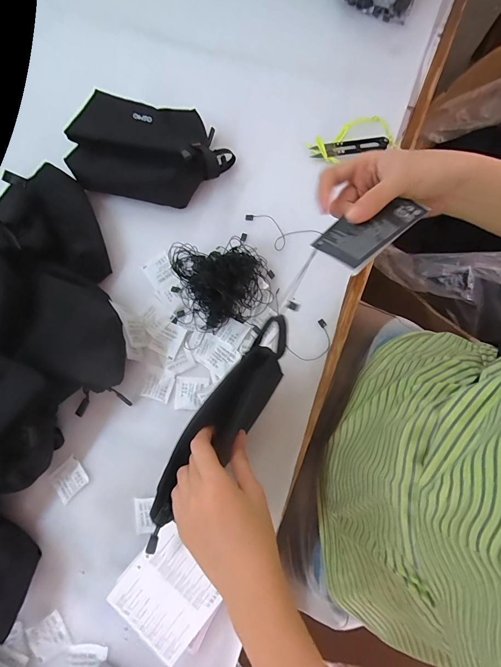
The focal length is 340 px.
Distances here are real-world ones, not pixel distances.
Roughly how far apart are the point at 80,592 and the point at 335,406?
37.9 cm

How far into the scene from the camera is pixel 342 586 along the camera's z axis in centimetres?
39.7

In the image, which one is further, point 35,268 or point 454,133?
point 454,133

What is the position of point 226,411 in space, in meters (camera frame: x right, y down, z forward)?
(-0.024, 0.078, 0.340)

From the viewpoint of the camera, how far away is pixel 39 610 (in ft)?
1.239

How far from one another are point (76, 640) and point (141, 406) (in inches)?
10.01

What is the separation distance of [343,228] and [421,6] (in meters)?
0.471

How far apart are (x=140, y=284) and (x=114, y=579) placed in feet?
1.139

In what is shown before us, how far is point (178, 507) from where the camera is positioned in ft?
0.979

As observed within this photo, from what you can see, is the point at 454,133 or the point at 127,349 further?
the point at 454,133

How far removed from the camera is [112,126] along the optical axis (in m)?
0.448

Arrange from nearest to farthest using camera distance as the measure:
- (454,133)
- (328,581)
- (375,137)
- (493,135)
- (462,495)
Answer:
(462,495)
(328,581)
(375,137)
(454,133)
(493,135)

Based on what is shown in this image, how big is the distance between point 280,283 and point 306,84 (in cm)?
33.7

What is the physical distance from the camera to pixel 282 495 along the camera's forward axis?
38.3 cm

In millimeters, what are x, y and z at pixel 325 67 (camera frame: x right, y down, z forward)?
(114, -402, 515)

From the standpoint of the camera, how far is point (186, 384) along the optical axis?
0.418 m

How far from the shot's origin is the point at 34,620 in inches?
14.80

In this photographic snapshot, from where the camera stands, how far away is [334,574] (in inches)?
16.03

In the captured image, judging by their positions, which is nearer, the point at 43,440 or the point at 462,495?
the point at 462,495

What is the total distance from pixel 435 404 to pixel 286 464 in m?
0.175

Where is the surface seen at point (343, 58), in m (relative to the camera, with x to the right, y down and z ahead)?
(0.139, -0.410, 0.509)

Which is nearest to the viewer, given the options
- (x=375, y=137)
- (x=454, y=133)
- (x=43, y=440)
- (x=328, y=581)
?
(x=43, y=440)

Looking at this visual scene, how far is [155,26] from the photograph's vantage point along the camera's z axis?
22.29 inches
